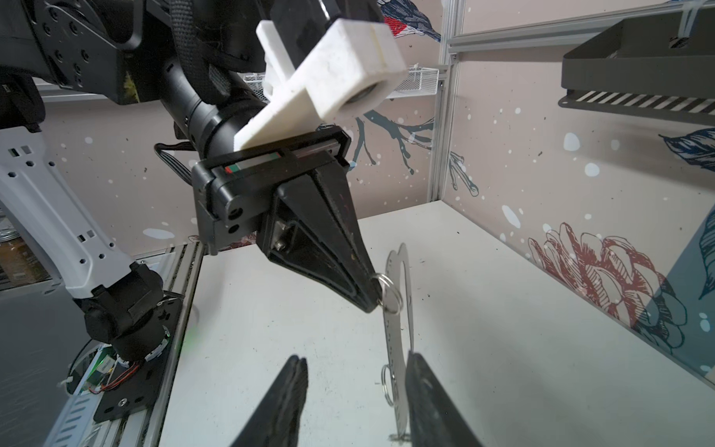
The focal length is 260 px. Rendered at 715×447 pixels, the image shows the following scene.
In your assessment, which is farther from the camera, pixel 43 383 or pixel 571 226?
pixel 571 226

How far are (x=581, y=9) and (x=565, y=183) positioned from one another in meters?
0.285

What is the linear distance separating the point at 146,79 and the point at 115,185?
591 mm

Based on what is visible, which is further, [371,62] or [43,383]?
[43,383]

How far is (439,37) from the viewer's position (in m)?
0.697

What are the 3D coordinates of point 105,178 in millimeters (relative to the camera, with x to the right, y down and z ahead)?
(-570, -96, 586)

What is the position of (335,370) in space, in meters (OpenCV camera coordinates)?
(-0.034, 0.209, 0.405)

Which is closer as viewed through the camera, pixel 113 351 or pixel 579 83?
pixel 579 83

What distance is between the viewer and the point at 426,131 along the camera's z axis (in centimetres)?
80.8

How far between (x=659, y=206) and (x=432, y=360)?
41.8cm

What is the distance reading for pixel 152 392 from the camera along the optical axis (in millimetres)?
380

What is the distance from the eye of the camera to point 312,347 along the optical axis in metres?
0.439

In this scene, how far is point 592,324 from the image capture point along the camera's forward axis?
452 millimetres

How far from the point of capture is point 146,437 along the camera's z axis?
34.4 cm

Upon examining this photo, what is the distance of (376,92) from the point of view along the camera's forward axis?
10.7 cm

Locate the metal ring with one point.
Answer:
(390,296)

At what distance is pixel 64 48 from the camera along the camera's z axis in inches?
6.45

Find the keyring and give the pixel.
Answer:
(384, 384)

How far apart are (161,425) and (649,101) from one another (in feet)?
2.341
